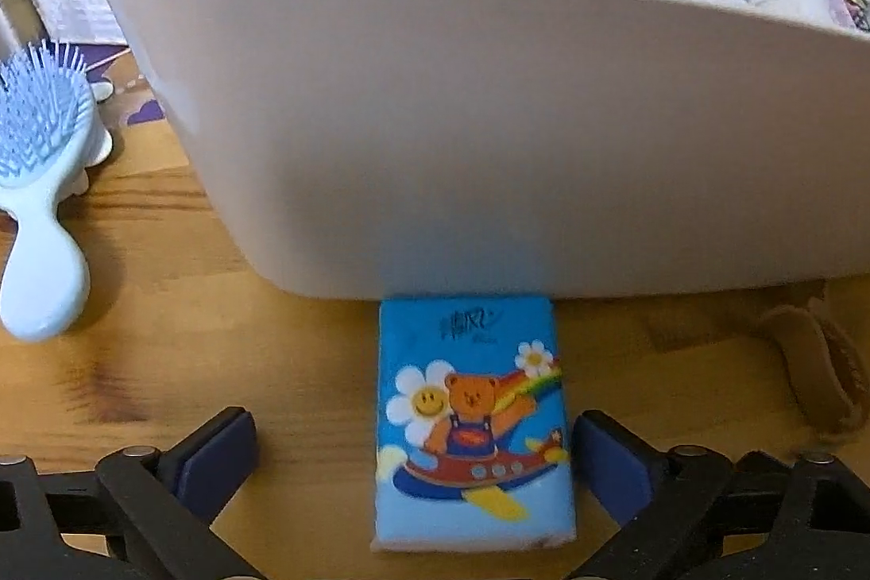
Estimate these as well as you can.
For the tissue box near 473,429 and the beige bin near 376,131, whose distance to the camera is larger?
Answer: the tissue box
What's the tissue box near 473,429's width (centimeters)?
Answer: 4.7 cm
